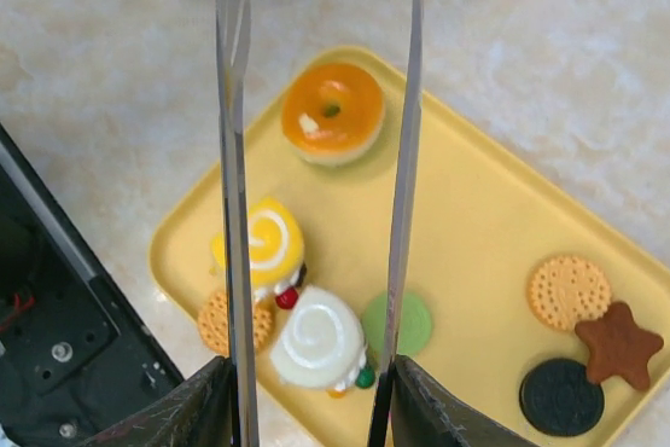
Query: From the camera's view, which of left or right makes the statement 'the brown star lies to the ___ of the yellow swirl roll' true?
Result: right
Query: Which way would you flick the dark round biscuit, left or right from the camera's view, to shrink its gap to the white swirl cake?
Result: left
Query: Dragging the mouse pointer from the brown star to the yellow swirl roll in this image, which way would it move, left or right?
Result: left
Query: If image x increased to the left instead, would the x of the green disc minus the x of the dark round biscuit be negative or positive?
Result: positive
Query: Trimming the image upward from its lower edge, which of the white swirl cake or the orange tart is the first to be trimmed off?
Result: the white swirl cake
